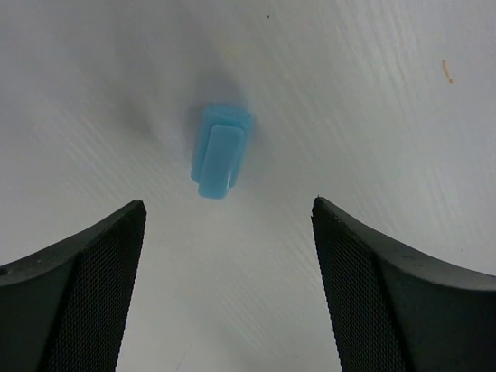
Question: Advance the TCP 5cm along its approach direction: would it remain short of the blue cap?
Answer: no

